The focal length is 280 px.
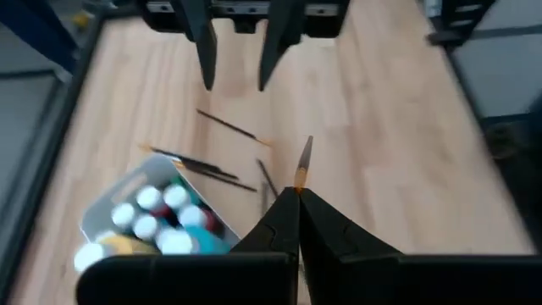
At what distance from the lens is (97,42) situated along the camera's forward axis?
62.1cm

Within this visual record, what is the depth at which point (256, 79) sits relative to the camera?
1.737ft

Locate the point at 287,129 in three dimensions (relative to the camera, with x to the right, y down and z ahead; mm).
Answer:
(25, -44, 474)

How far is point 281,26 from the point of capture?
0.219 meters

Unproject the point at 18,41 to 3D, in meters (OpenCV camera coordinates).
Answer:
(-1.887, -0.842, 2.011)

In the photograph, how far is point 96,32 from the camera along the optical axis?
62.3 cm

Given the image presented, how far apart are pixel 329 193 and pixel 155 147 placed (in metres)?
0.309

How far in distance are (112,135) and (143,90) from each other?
0.110 metres

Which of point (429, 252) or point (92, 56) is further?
point (92, 56)

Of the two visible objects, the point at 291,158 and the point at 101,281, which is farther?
the point at 291,158

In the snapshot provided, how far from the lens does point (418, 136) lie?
0.445 meters

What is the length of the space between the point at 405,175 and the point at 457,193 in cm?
7.6

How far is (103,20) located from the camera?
2.123 feet

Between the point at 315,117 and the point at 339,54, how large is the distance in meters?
0.156

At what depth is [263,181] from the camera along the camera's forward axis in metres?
0.434

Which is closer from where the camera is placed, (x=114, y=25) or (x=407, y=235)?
(x=407, y=235)

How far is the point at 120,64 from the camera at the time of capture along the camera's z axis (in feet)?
1.912
